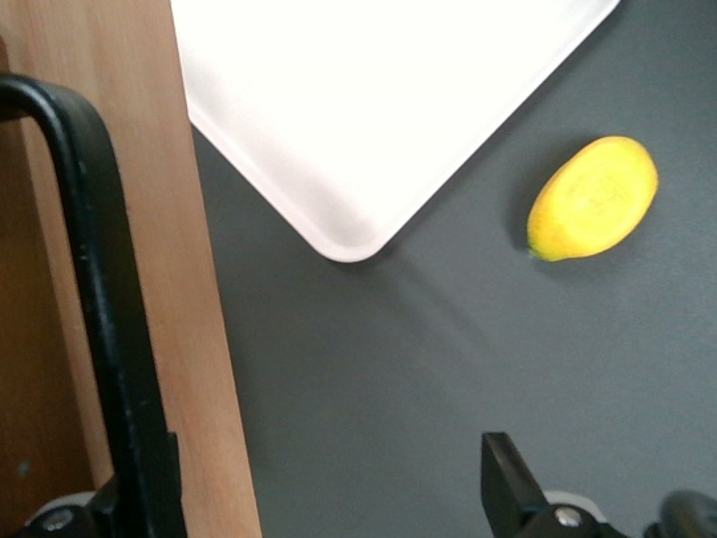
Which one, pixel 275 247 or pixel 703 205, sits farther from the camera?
pixel 275 247

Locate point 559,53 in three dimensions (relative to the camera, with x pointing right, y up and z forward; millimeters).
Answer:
(127, 136, 320)

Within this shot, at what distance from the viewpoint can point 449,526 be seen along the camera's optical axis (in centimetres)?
38.6

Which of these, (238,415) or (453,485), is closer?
(238,415)

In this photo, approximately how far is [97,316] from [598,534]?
0.10 m

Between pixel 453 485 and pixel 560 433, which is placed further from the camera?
pixel 453 485

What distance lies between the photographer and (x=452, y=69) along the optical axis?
33.5 cm

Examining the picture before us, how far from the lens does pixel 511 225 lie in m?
0.34

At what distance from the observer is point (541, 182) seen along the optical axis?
1.102ft

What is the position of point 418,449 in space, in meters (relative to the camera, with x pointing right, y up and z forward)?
(0.045, -0.135, 0.382)

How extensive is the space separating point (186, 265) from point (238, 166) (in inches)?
7.70

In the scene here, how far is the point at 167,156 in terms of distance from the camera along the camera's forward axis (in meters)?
0.20

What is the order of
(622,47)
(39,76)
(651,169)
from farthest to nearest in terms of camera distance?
(622,47) > (651,169) > (39,76)

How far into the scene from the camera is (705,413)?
1.093 feet

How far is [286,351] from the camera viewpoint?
39.5cm

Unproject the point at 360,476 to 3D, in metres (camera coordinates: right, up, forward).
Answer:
(0.002, -0.161, 0.396)

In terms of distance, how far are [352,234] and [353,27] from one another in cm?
14.1

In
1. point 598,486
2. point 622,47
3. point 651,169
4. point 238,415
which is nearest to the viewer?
point 238,415

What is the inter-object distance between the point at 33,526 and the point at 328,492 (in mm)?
336

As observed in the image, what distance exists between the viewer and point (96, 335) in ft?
0.35

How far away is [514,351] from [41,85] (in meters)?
0.32

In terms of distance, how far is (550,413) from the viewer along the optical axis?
35.6cm

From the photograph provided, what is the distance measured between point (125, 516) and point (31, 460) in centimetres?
3.3
